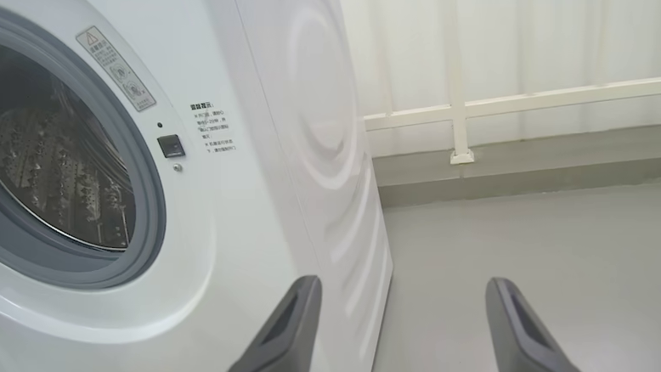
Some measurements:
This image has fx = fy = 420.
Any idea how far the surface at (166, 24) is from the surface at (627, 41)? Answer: 120.2 cm
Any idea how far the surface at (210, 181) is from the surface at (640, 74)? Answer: 123.0 cm
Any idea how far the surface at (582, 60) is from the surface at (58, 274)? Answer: 129.3 cm
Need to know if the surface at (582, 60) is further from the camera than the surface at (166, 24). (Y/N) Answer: Y
